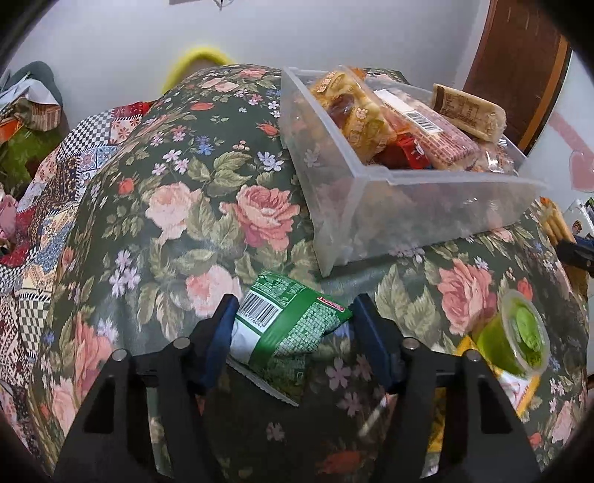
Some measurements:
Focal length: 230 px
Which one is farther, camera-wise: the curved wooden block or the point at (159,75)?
No curved wooden block in view, so I can't say.

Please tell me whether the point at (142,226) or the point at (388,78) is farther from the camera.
The point at (388,78).

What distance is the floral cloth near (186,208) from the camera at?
Approximately 147 millimetres.

